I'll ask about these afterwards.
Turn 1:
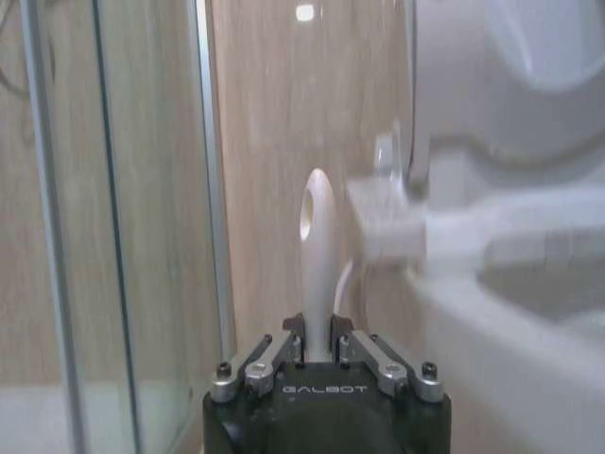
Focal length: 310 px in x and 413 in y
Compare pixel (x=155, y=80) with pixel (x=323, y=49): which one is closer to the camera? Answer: pixel (x=155, y=80)
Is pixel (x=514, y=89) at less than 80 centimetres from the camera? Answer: Yes
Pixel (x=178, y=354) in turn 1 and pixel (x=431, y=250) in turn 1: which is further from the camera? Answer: pixel (x=178, y=354) in turn 1
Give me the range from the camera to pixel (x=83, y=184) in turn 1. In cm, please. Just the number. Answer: 42.5
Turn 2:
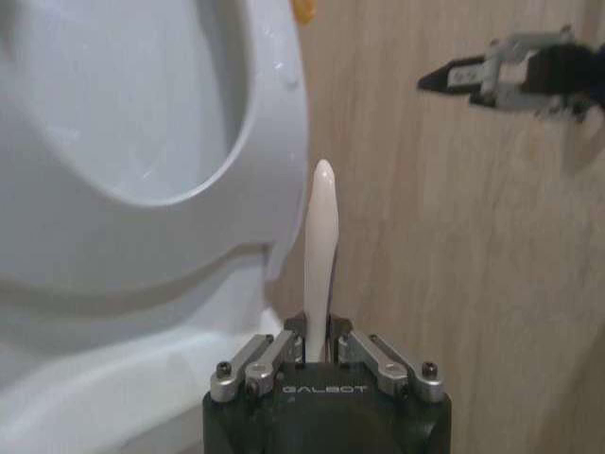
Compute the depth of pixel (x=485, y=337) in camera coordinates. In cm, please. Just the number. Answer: 53.1
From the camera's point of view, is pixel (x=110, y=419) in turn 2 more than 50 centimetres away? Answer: No
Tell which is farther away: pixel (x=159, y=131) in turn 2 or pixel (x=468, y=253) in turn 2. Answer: pixel (x=468, y=253) in turn 2
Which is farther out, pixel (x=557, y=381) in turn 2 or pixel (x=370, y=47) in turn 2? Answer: pixel (x=370, y=47) in turn 2
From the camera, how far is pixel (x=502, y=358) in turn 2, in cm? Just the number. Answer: 51.4
